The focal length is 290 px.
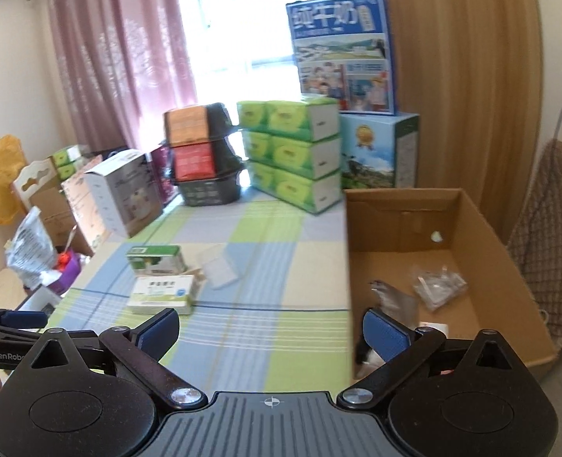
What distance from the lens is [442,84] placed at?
23.98 inches

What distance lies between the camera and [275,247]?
0.580m

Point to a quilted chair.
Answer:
(554, 252)

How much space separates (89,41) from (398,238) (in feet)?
6.561

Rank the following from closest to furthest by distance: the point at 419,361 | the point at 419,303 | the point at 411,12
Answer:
the point at 419,361, the point at 419,303, the point at 411,12

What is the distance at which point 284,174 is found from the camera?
0.676 meters

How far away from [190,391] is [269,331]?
0.377 meters

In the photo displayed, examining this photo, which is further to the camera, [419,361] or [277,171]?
[277,171]

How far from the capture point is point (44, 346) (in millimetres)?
60

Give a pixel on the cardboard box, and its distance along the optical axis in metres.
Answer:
[468,221], 0.409 metres

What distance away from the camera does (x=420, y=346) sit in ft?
0.251

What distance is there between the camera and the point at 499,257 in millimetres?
305

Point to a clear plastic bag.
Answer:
[219, 266]

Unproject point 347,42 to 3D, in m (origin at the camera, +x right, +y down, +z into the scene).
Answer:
(0.144, -0.397, 0.522)

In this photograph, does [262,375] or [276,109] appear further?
[276,109]

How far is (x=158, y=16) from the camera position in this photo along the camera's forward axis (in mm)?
1196

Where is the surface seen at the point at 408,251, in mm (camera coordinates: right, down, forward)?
(238, 41, 510)

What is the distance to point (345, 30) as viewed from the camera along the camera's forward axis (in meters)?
0.507

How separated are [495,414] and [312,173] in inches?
22.89

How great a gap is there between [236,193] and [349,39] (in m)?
0.473

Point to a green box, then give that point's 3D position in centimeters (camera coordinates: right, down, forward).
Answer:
(155, 259), at (-23.8, 5.8, 51.9)
